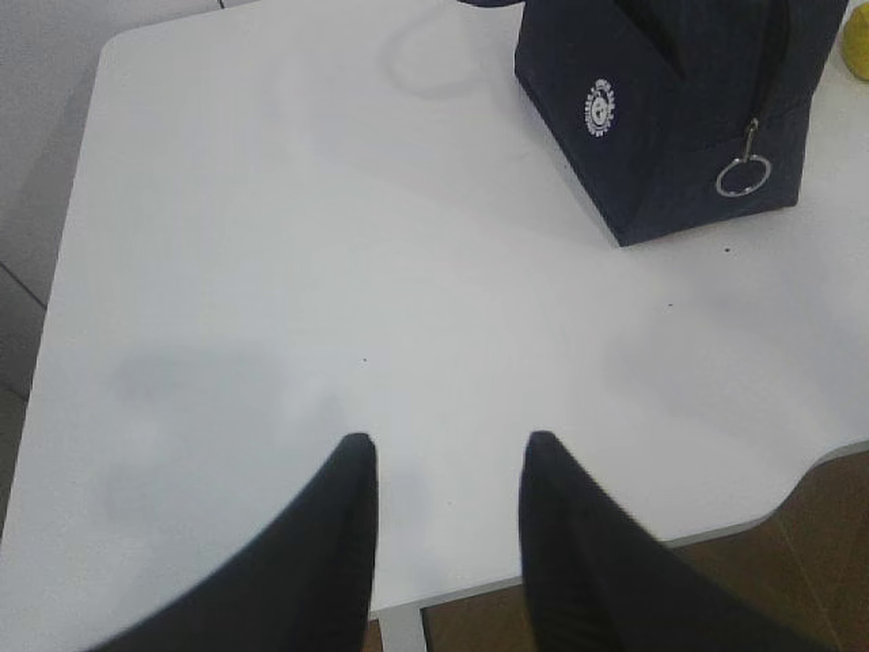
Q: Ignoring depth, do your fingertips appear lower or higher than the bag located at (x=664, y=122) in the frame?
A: Lower.
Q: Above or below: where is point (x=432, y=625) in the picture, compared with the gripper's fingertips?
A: Below.
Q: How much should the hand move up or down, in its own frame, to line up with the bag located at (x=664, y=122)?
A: Up: 1.4 in.
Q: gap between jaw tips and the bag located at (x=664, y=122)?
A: Approx. 12.4 in.
